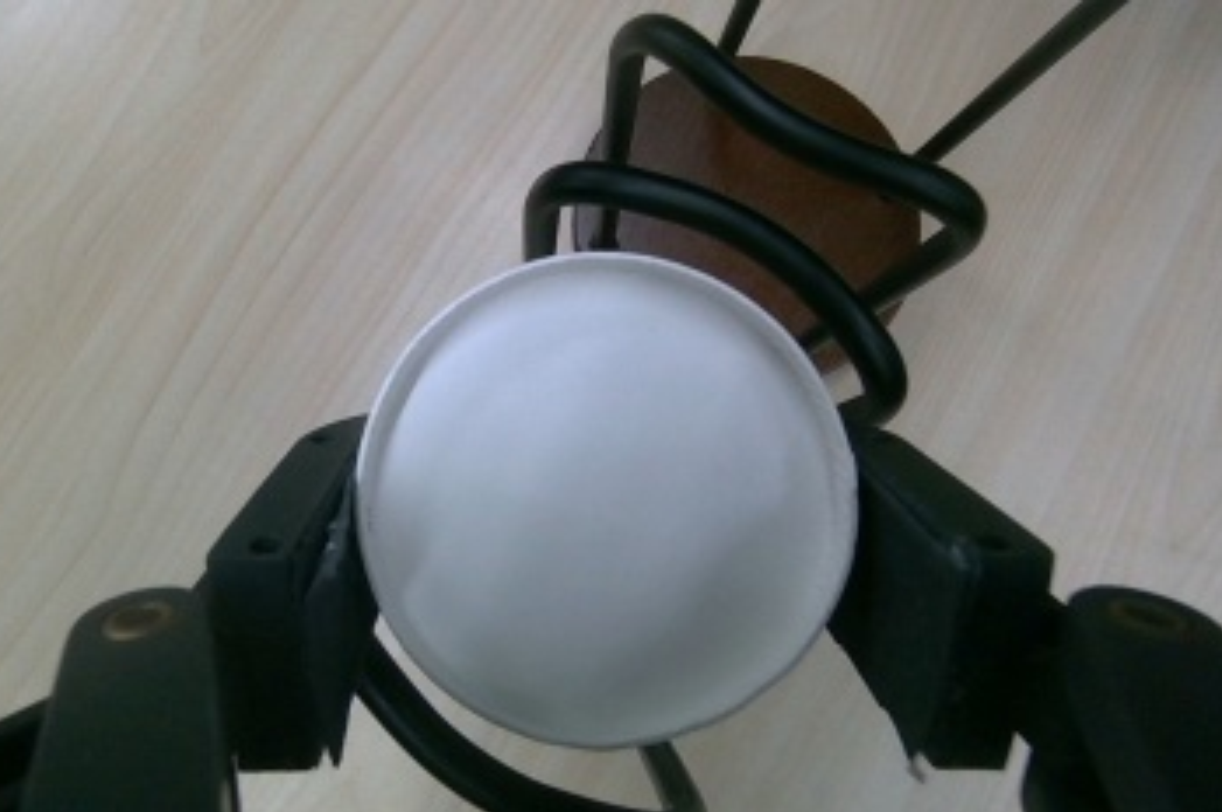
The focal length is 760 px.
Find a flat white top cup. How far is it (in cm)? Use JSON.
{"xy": [603, 502], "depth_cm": 8.3}
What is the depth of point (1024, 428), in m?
0.236
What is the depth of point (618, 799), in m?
0.224
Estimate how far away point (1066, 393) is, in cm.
23.7
